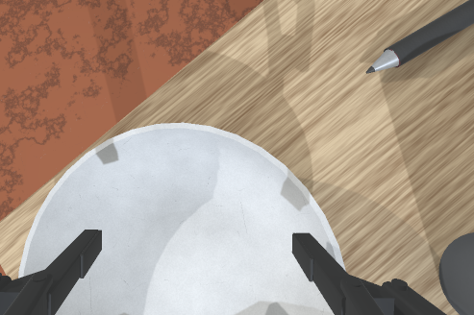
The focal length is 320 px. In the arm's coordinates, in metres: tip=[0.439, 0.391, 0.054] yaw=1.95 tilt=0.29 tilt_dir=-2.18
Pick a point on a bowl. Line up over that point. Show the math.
Bowl: pixel (185, 243)
Spot straight below the gripper: (209, 226)
Error right in the image ≈ -0.015 m
Error up in the image ≈ -0.011 m
Image right, in the arm's axes = (cos(yaw), sin(yaw)) = (cos(1.95), sin(1.95)) = (-0.370, 0.929)
Image up, in the arm's axes = (-sin(yaw), cos(yaw)) = (-0.929, -0.370)
Move = error right * image right + error up * image up = -0.015 * (-0.370, 0.929) + (-0.011) * (-0.929, -0.370) = (0.016, -0.010) m
Target = tip + move = (0.439, 0.391) + (0.016, -0.010) = (0.455, 0.381) m
Distance to move = sqrt(0.016^2 + (-0.010)^2) = 0.019 m
Lined up before the move (within 0.02 m)? 0.019 < 0.02, so yes
